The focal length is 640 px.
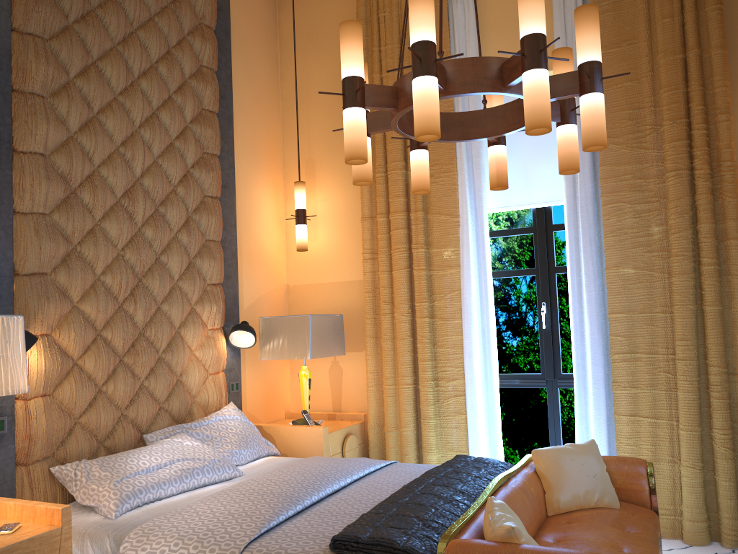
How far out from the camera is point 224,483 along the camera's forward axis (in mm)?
3399

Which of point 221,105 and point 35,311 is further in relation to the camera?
point 221,105

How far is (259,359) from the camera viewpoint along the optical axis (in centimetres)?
441

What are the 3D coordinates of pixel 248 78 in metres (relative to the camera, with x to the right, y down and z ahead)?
(-0.92, -1.61, 4.86)

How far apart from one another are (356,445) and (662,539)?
78.9 inches

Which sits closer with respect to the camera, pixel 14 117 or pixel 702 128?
pixel 14 117

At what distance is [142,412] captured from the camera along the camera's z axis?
3.57 m

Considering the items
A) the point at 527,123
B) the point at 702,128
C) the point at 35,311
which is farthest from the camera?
the point at 702,128

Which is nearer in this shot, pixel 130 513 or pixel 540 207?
pixel 130 513

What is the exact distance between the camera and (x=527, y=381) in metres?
4.55

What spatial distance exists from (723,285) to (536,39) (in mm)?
2340

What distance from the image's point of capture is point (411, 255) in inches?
179

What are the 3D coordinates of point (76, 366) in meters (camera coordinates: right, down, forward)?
(-1.48, 0.38, 3.24)

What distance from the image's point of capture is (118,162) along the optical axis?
354 centimetres

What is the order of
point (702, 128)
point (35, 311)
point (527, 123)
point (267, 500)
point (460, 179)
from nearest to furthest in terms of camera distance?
point (527, 123) < point (267, 500) < point (35, 311) < point (702, 128) < point (460, 179)

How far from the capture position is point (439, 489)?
2784mm

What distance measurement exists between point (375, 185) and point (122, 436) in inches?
95.7

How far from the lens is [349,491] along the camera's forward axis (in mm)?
3030

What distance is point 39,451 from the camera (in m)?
3.00

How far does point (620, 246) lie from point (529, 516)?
192cm

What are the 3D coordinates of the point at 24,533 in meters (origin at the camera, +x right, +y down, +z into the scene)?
(-1.26, 0.89, 2.33)

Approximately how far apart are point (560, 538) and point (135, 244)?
2.66 m

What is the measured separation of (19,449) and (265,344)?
69.0 inches
